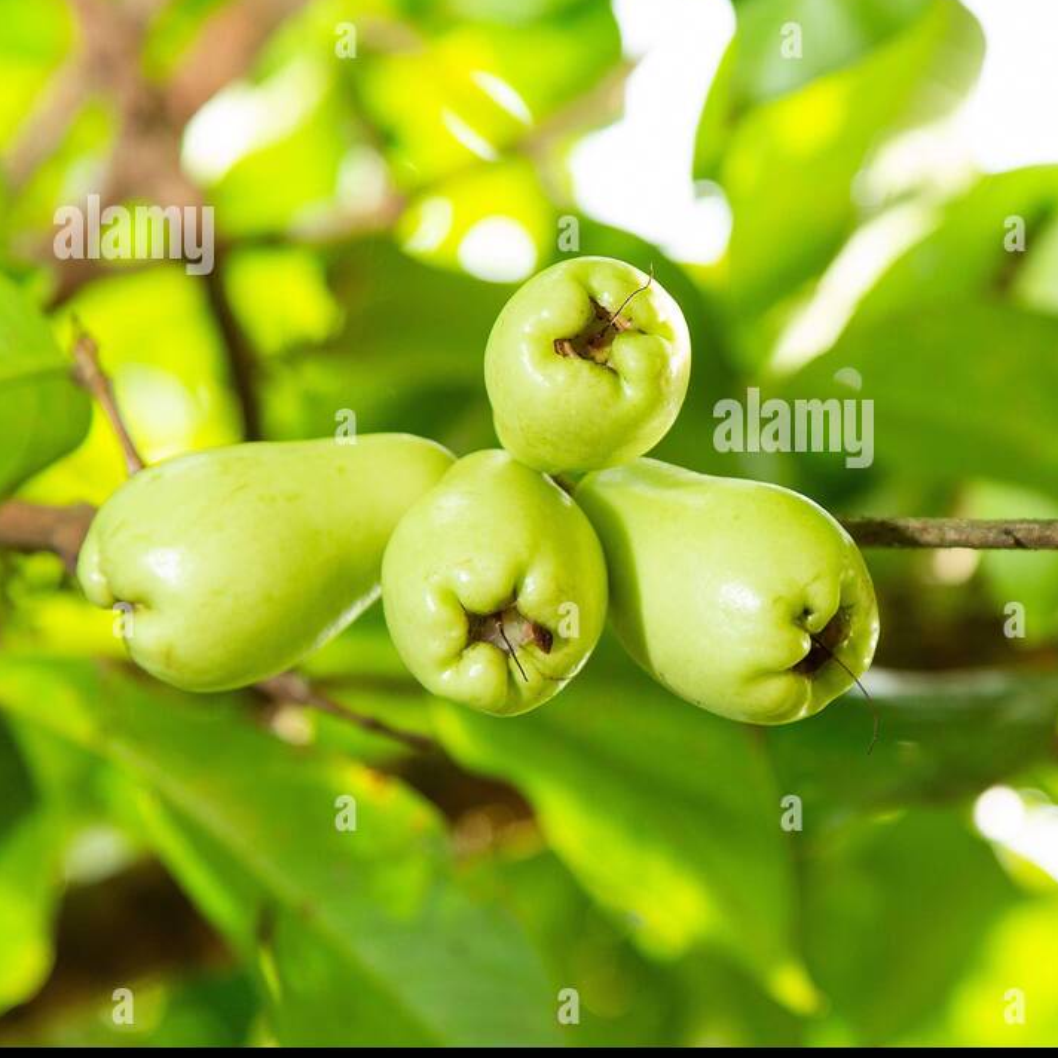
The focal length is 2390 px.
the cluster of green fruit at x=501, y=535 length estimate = 125 millimetres
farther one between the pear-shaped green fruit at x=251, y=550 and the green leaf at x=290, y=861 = the green leaf
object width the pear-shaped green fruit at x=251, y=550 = 38 millimetres
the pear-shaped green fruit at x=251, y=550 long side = 64 millimetres
